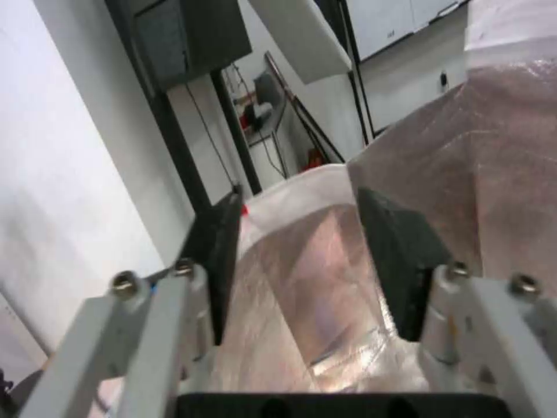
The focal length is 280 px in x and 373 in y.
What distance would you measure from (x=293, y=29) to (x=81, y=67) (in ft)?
3.475

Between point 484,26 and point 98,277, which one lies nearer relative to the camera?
point 484,26

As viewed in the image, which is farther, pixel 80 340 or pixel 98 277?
pixel 98 277

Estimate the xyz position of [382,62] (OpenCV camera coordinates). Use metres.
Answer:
(0.918, -0.989, 2.518)

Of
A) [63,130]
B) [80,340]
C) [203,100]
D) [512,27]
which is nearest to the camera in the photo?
[80,340]

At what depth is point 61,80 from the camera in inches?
24.67

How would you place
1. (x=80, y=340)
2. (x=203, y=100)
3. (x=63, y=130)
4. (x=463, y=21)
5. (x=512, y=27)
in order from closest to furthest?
(x=80, y=340)
(x=512, y=27)
(x=63, y=130)
(x=203, y=100)
(x=463, y=21)

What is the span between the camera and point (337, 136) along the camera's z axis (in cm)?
280.3

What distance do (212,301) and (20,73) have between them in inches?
32.49

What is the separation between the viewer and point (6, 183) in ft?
2.418

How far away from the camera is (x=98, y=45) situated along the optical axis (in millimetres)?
711

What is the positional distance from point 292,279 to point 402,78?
2731mm

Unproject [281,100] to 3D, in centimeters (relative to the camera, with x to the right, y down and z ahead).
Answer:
(0.9, -70.6, 242.7)

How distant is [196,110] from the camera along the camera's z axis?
106.2 cm

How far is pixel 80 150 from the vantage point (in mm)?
682

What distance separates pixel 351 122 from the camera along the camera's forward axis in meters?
2.743

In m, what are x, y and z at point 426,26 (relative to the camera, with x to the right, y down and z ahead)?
(1.188, -1.110, 2.269)

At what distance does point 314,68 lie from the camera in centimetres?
163.2

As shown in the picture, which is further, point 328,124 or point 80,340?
point 328,124

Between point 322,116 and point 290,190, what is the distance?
261.1 centimetres

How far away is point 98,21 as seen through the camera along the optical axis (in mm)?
725

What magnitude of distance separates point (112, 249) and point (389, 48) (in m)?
2.347

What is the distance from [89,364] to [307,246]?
196 millimetres
